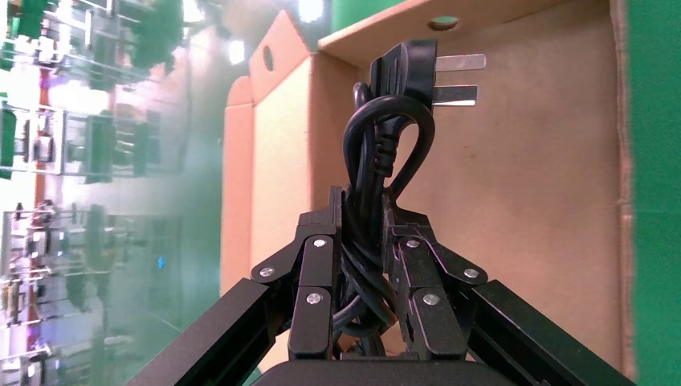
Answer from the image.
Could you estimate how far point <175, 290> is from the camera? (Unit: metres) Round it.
1.77 metres.
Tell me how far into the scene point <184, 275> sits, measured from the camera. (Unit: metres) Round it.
1.71 metres.
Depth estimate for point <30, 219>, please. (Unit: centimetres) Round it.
350 centimetres.
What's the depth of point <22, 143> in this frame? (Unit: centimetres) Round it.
332 centimetres.
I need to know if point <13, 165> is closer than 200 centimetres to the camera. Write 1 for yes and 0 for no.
0
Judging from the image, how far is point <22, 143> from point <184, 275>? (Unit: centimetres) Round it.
294 centimetres.
